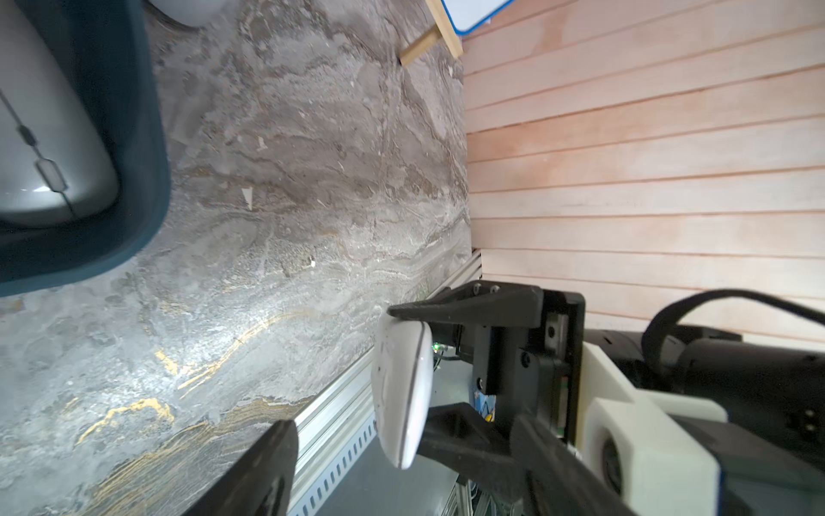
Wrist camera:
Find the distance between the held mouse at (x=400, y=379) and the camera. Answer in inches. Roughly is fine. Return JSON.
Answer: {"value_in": 5}
